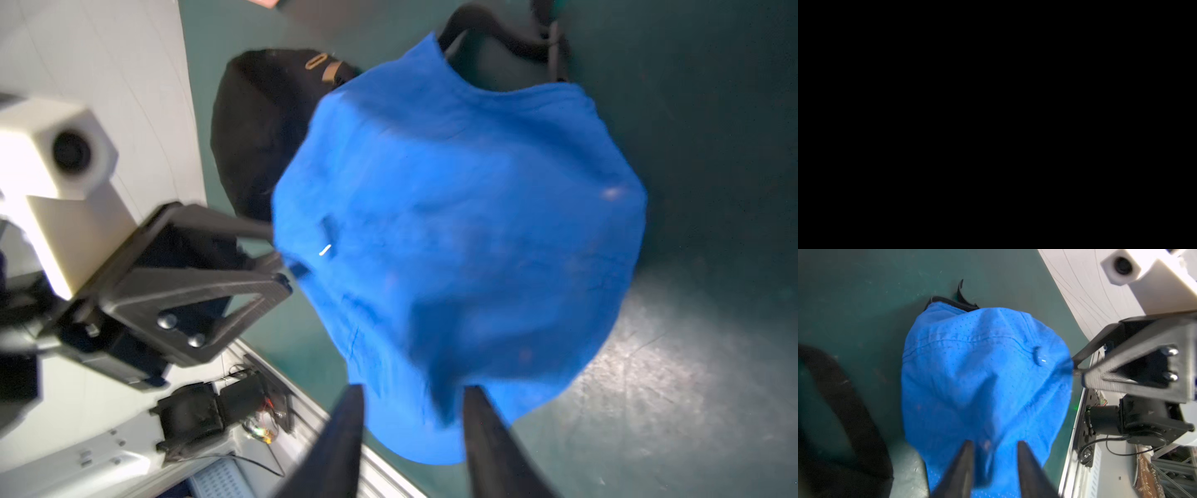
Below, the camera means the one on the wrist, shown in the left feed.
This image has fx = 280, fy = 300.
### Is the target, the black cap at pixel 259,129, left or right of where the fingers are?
left

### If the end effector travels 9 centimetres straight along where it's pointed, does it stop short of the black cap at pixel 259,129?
Yes.

